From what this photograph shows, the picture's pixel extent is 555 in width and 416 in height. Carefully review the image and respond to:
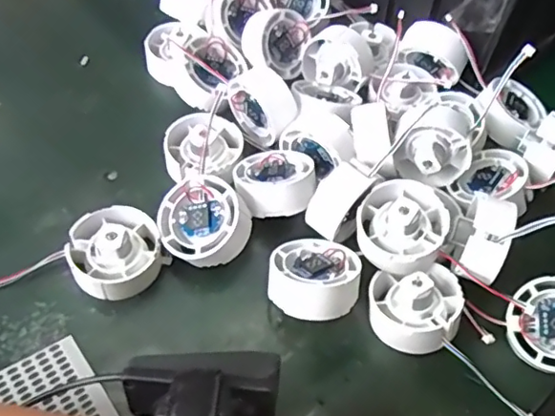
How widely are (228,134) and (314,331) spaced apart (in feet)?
0.525

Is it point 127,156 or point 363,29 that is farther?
point 363,29

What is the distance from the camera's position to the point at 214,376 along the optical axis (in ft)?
0.819

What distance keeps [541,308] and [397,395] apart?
9.9 centimetres

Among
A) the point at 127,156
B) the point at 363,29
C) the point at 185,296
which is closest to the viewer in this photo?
the point at 185,296

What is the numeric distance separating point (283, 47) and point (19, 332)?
0.281m

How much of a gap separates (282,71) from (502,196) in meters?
0.199

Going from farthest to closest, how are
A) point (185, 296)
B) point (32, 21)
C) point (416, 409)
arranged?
point (32, 21)
point (185, 296)
point (416, 409)

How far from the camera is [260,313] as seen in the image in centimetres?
35.1

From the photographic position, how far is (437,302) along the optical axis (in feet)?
1.096

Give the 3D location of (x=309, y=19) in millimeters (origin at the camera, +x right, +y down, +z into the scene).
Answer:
(28, -164, 491)

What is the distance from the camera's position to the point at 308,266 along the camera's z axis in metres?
0.340

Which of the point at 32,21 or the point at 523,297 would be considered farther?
the point at 32,21

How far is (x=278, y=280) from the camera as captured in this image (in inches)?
12.98

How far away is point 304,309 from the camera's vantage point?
1.055ft

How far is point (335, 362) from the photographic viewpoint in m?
0.336

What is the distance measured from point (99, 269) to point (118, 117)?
148 mm

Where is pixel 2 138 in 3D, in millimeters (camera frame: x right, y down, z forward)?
(-200, -50, 419)

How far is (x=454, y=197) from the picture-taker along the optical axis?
1.277 feet

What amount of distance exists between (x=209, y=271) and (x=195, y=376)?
0.399ft

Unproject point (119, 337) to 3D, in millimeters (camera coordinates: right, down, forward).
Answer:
(-95, 78, 344)

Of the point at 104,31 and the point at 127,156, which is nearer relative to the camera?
the point at 127,156

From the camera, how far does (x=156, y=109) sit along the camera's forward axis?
448 millimetres
